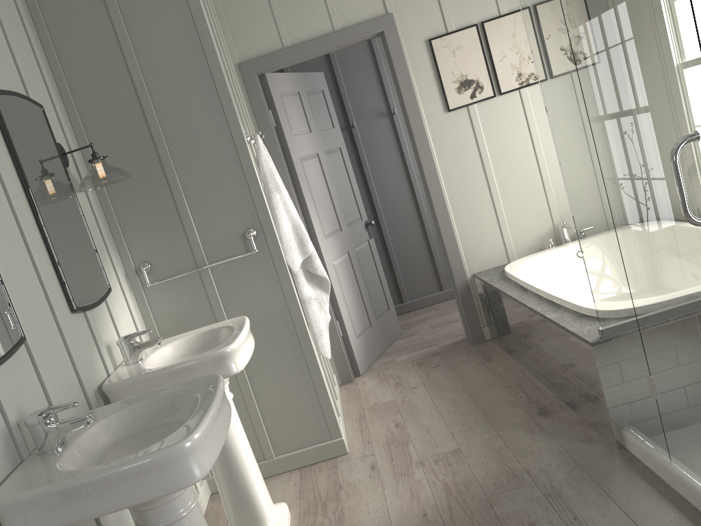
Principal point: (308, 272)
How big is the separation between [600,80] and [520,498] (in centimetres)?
152

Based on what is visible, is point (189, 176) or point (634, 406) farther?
point (189, 176)

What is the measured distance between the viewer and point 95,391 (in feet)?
7.34

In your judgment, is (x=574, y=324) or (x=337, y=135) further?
(x=337, y=135)

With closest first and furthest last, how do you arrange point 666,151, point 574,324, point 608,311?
point 666,151
point 608,311
point 574,324

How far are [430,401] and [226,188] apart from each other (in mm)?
1639

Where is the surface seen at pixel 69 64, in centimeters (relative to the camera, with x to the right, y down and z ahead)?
(-111, -97, 282)

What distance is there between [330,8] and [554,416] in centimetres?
267

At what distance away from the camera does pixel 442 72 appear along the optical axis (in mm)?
3792

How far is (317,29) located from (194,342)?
2.19 metres

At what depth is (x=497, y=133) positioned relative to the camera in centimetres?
386

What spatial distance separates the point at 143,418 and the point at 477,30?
313 centimetres

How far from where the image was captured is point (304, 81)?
426 cm

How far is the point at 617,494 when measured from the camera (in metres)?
2.15

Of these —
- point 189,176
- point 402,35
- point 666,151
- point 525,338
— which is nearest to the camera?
point 666,151

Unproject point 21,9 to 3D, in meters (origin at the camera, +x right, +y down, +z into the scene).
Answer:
(-1.25, -1.15, 2.65)

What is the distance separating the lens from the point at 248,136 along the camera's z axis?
3.02 meters

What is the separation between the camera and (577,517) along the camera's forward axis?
6.89 ft

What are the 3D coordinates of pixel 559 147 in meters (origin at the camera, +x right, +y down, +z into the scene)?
(0.91, -0.45, 2.20)

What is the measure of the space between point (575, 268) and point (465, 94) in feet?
4.19

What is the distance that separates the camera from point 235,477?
97.6 inches

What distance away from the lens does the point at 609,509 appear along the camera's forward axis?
2091 millimetres

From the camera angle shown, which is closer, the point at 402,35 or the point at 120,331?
the point at 120,331
